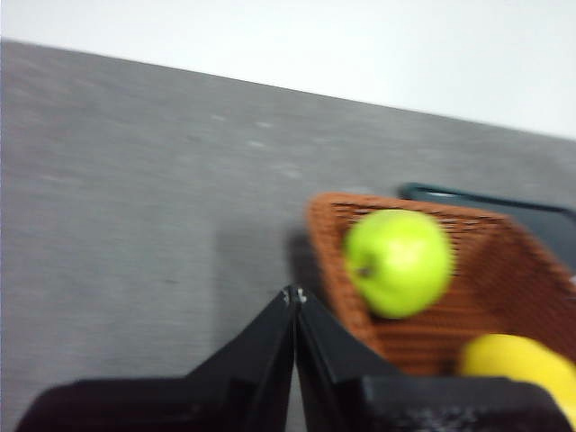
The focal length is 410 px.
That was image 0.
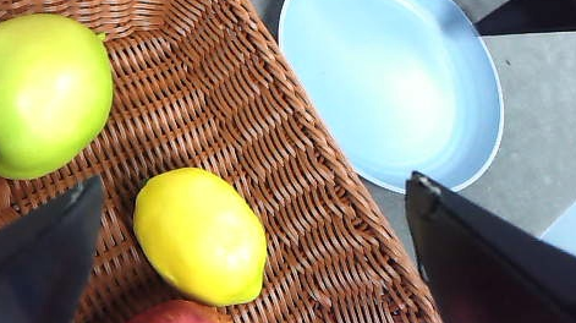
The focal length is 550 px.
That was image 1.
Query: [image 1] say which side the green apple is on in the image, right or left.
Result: Left.
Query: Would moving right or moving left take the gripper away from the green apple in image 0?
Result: Left.
